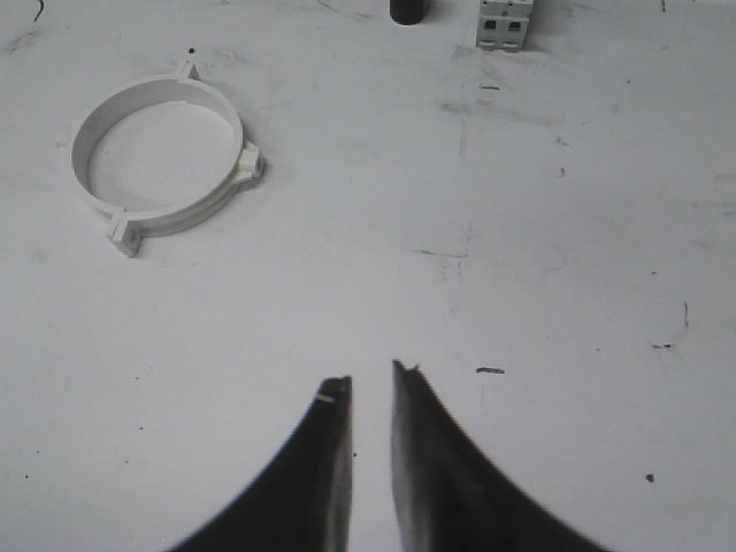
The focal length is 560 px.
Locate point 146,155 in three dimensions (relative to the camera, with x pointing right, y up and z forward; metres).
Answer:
(-0.154, 0.076, 0.403)

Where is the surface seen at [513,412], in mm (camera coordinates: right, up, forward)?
(81, -81, 309)

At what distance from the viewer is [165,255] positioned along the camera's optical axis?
0.365 m

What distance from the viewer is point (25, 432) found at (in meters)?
0.315

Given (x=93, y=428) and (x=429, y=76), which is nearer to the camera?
(x=93, y=428)

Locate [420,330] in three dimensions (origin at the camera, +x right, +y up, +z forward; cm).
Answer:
(3.3, -4.0, 33.4)

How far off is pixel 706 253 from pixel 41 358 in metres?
0.403

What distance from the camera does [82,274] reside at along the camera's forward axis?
36.1 cm

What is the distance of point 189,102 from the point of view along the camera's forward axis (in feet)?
1.398

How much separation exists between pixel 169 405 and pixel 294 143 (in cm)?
19.5

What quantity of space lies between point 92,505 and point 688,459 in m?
0.309

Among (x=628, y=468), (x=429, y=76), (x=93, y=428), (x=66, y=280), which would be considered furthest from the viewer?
(x=429, y=76)

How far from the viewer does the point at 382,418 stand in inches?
12.24

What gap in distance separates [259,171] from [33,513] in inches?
9.24

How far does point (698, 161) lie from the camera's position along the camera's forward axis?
15.04 inches

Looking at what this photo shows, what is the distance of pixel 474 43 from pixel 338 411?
16.03 inches

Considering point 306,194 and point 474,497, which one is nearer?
point 474,497

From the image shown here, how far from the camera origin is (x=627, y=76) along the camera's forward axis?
0.420 m

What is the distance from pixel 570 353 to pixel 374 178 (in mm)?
168

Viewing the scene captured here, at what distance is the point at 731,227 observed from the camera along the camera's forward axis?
0.358 metres

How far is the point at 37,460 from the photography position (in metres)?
0.307

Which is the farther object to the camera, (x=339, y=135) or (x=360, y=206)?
(x=339, y=135)

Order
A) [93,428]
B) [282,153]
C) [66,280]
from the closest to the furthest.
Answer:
[93,428], [66,280], [282,153]
